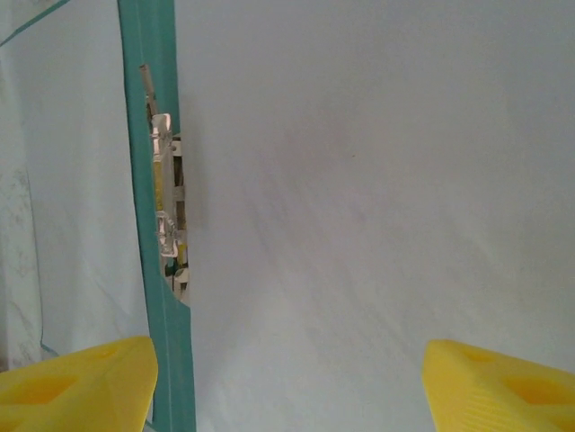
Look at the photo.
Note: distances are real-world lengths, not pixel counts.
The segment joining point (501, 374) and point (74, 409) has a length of 80 mm.
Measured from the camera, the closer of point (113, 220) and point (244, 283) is point (244, 283).
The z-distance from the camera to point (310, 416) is 161 mm.
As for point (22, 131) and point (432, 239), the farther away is point (22, 131).
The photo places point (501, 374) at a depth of 70 mm.
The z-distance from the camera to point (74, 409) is 61 mm.
